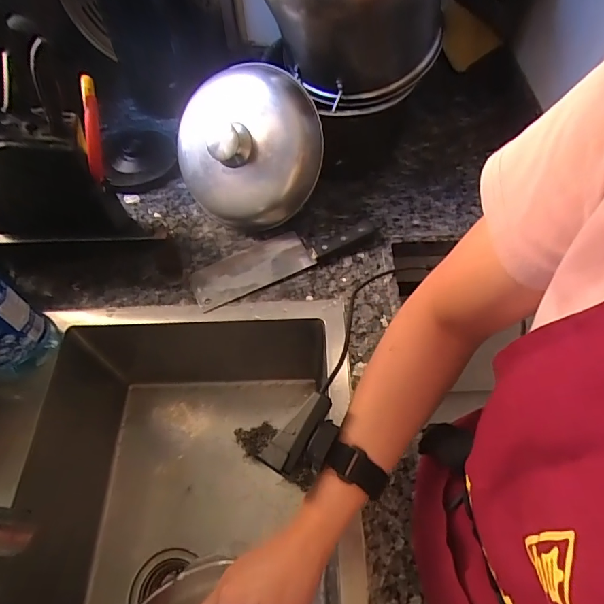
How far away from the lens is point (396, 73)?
625mm

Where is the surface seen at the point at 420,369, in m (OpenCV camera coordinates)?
(0.099, 0.057, 0.354)

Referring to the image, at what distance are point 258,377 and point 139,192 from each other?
1.190ft

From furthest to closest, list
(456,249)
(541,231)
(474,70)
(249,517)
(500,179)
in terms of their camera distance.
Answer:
(474,70) → (249,517) → (456,249) → (500,179) → (541,231)

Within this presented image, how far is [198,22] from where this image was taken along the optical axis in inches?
25.49

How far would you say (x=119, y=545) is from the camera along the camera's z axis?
1.959 feet

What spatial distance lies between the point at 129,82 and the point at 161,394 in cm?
56.3

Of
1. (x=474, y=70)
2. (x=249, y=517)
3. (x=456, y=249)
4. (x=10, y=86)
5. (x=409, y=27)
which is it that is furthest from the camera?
(x=474, y=70)

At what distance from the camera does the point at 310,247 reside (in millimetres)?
612

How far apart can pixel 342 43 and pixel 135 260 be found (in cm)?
40.4

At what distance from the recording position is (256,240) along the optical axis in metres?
0.634

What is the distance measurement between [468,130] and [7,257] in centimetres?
76.0

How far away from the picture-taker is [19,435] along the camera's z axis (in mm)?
528

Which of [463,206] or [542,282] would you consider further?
[463,206]

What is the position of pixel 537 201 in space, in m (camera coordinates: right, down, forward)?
(0.135, -0.057, 0.240)

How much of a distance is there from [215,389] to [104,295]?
24.6cm

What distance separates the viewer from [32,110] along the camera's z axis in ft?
1.564

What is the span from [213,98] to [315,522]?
570 millimetres

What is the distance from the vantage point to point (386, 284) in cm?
58.7

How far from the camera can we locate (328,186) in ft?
2.255

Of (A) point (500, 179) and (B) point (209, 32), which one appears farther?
(B) point (209, 32)

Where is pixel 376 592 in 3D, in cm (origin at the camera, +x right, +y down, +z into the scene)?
(7.2, 28.0, 40.4)

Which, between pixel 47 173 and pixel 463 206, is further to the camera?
pixel 463 206
